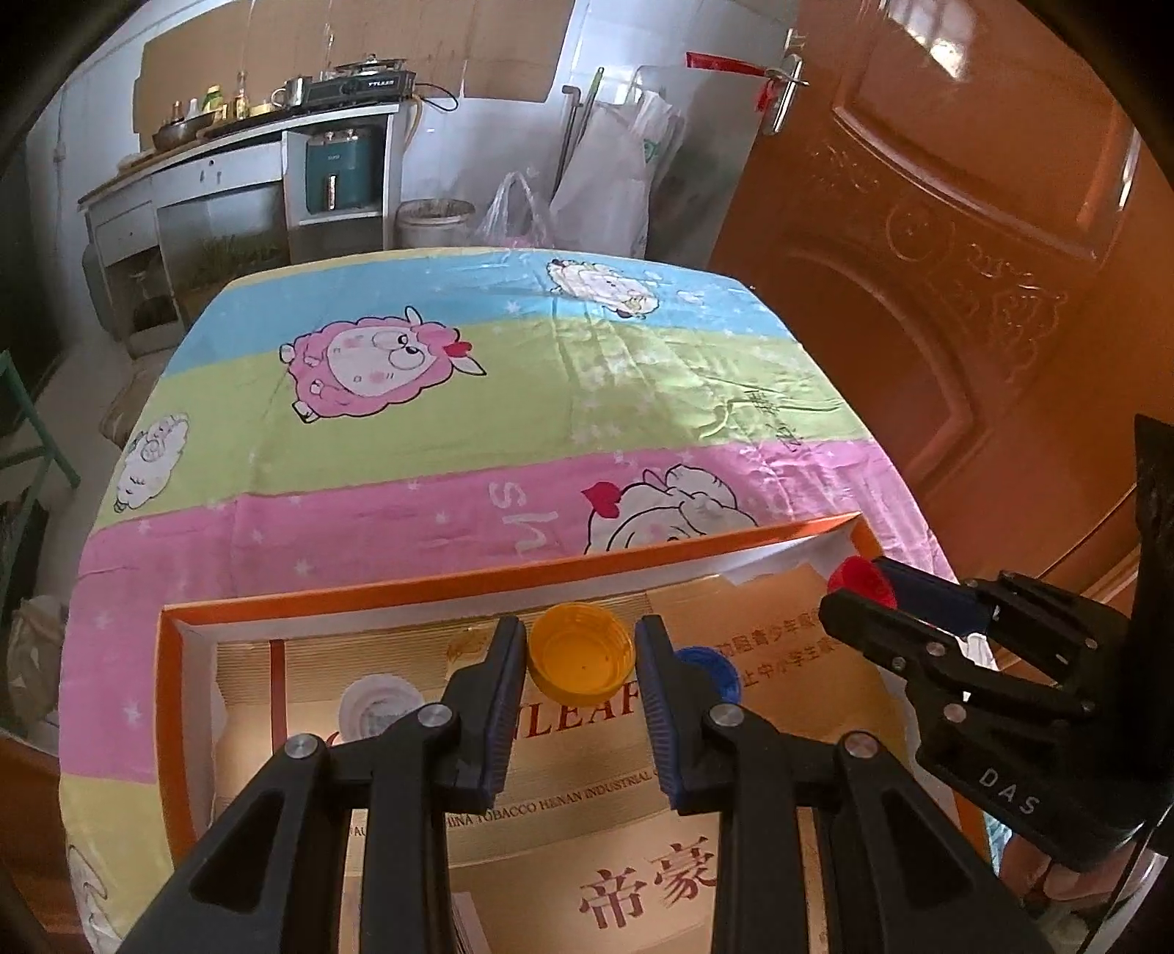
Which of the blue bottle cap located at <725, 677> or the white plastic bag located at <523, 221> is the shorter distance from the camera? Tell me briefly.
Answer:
The blue bottle cap is closer to the camera.
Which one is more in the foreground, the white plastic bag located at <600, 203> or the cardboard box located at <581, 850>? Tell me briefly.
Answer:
The cardboard box, it seems.
